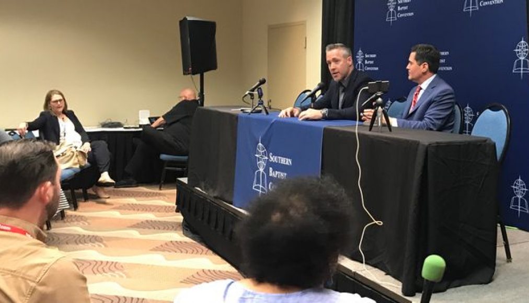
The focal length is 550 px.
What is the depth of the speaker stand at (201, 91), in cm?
636.7
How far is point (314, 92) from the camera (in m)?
3.959
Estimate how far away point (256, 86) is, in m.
4.156
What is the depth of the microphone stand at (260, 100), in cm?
414.5
